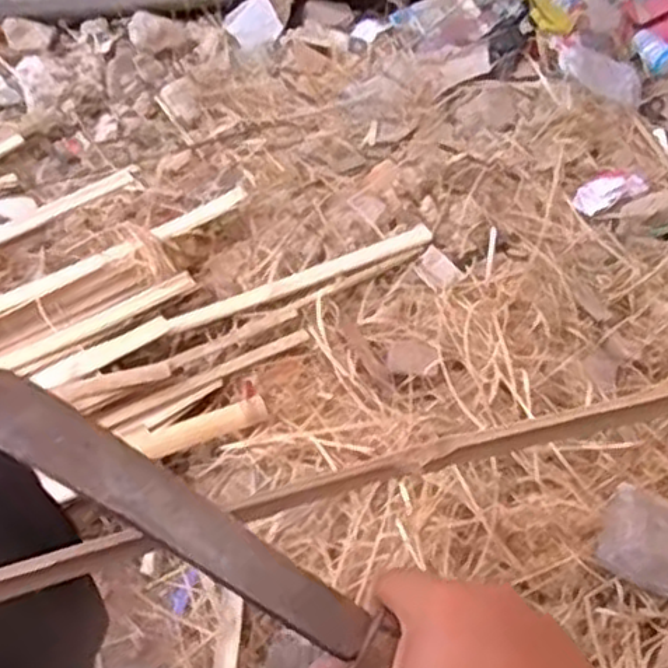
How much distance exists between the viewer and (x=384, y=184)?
115.5cm

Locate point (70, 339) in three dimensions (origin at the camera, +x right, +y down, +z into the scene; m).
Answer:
(-0.282, 0.008, 1.009)

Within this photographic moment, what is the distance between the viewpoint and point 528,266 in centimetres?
106.4

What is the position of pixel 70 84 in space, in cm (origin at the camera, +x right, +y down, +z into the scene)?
(-33.4, -31.5, 123.7)

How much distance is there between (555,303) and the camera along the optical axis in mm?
1020

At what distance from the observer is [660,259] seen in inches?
41.66

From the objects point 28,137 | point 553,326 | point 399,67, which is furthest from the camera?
point 399,67

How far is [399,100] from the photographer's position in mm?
1267

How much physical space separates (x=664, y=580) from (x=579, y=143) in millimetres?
632

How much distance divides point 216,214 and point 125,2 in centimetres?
37.3

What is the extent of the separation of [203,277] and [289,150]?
0.760 ft

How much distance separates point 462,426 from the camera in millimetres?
908

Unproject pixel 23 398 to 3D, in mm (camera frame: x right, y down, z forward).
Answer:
(-129, 28, 391)

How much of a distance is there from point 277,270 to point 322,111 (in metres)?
0.29

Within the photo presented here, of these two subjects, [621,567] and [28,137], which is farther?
[28,137]

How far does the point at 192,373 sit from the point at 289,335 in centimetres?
11.1

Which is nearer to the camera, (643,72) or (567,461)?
(567,461)

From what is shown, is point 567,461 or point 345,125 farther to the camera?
point 345,125

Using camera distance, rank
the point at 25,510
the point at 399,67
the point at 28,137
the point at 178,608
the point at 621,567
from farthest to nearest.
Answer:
1. the point at 399,67
2. the point at 28,137
3. the point at 178,608
4. the point at 621,567
5. the point at 25,510

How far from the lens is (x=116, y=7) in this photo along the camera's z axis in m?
1.28

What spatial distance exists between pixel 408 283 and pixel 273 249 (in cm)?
16.4

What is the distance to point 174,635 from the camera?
846 millimetres

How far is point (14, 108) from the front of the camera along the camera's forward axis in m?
1.21
